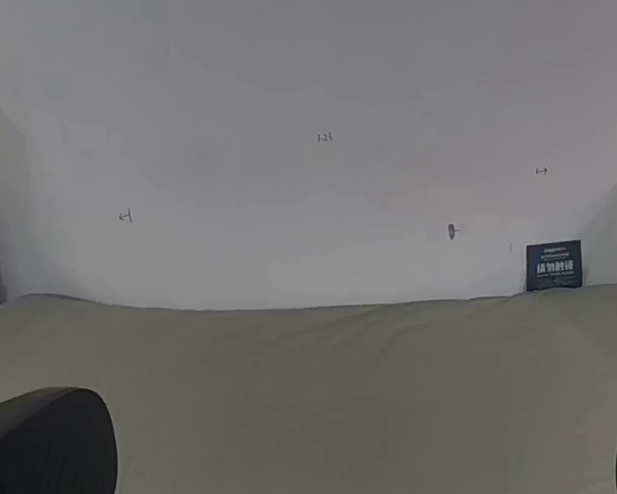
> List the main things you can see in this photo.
Pale wall with small marks, fabric-covered surface, dark printed box or card, black rounded object
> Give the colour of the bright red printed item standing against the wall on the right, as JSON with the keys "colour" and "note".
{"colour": "dark blue", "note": "The printed item on the right is dark blue, not bright red."}
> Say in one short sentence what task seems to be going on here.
No clear task is under way, as nothing is being held or moved in view.
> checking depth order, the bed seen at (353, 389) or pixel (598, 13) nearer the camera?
the bed seen at (353, 389)
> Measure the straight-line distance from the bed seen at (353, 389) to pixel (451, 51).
89.7 centimeters
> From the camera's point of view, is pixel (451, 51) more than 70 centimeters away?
yes
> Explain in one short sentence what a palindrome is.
A palindrome is a word or phrase that reads the same forwards and backwards, such as "level".
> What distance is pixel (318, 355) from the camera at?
96.2 centimeters
